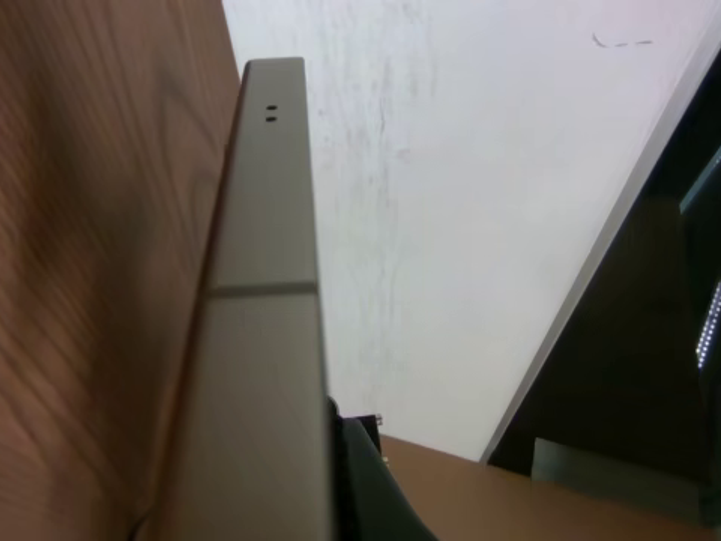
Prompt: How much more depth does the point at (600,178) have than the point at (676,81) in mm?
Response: The camera's distance to the point at (600,178) is greater than its distance to the point at (676,81) by 80 mm.

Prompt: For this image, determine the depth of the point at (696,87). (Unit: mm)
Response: As far as I can tell, the point at (696,87) is 365 mm from the camera.

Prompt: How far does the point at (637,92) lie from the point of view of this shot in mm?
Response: The distance from the camera to the point at (637,92) is 376 mm.

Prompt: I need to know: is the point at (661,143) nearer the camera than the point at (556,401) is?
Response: Yes

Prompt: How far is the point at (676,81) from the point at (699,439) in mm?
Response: The real-world distance between the point at (676,81) and the point at (699,439) is approximately 1082 mm.

